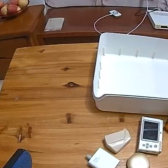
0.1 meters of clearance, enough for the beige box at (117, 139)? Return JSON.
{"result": true}
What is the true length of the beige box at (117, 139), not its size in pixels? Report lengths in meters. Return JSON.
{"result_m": 0.061}
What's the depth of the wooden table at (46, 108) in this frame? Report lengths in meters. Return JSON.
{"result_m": 0.465}
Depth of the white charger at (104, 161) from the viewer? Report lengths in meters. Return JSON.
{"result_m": 0.365}
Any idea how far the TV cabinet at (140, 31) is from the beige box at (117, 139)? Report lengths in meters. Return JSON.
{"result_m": 0.958}
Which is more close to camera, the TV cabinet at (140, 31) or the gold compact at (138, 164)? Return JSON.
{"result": "gold compact"}
